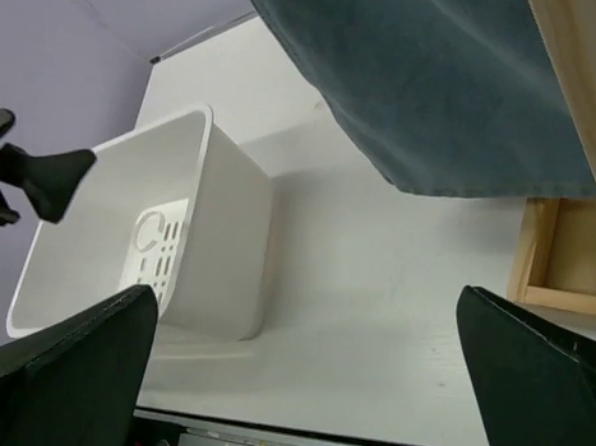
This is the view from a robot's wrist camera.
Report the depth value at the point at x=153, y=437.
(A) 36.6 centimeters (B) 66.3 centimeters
B
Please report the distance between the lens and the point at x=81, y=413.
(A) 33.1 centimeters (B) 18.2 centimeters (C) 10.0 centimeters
C
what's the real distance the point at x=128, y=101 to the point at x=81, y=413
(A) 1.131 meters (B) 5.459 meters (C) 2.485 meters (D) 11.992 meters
A
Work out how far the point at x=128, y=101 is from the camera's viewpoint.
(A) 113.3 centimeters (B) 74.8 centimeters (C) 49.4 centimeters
A
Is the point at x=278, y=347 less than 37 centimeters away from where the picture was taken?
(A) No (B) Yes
A
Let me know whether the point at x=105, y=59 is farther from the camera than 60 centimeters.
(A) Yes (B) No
A
